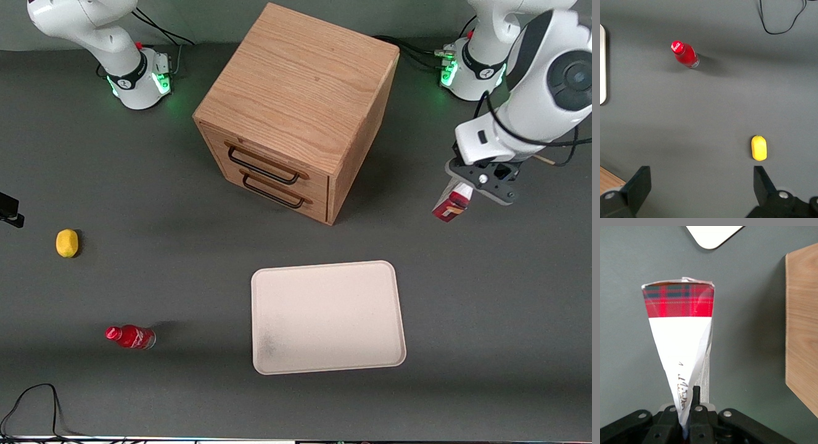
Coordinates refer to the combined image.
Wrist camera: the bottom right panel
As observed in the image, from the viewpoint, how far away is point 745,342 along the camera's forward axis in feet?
1.570

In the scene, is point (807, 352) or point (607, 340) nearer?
point (807, 352)

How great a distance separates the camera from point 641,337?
0.447 m

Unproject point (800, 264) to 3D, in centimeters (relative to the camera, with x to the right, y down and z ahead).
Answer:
(18.8, -14.5, 36.9)

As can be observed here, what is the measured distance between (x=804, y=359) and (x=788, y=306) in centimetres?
13.1

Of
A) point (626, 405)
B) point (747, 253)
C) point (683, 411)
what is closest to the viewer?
point (683, 411)

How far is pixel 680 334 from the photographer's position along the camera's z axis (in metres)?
0.121

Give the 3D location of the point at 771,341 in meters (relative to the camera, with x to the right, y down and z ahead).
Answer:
(0.168, 0.018, 0.486)

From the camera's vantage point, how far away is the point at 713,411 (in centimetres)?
12.3

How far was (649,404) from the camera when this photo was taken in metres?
0.508

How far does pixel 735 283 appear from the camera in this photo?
432 mm

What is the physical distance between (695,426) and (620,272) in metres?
0.411

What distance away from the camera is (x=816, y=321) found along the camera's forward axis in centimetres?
34.8

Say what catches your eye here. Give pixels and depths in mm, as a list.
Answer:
- red cookie box (684,339): 121 mm

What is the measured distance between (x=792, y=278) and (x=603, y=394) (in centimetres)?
57.8

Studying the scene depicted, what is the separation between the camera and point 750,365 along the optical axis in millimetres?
501

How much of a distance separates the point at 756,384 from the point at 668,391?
259mm
